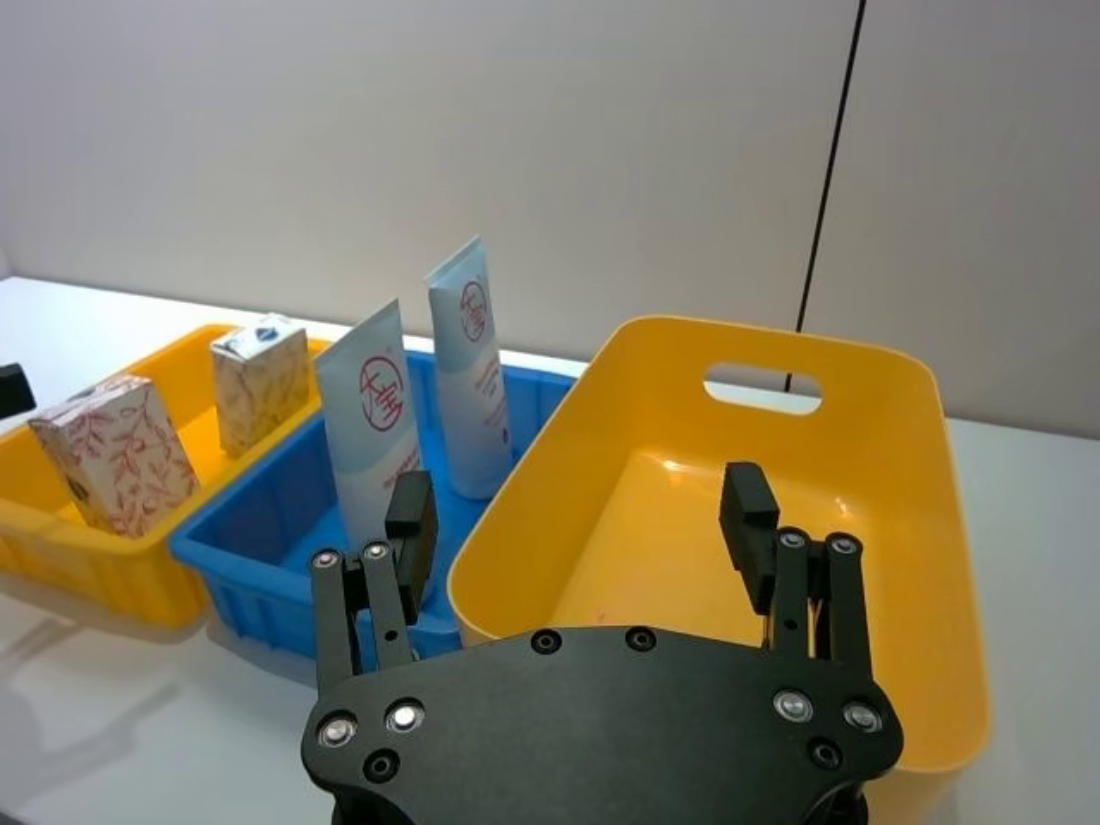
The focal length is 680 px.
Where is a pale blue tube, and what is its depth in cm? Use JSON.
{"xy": [466, 363], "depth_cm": 40.9}
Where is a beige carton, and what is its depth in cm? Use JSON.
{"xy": [260, 384], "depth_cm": 47.2}
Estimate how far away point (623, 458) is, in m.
0.492
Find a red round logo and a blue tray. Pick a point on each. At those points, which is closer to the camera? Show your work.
Red round logo: pixel (382, 392), depth ≈ 33.0 cm
Blue tray: pixel (287, 502), depth ≈ 42.2 cm
Depths: 33.0 < 42.2
Closer to the camera: red round logo
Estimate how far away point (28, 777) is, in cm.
31.6
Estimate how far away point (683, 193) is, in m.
0.527
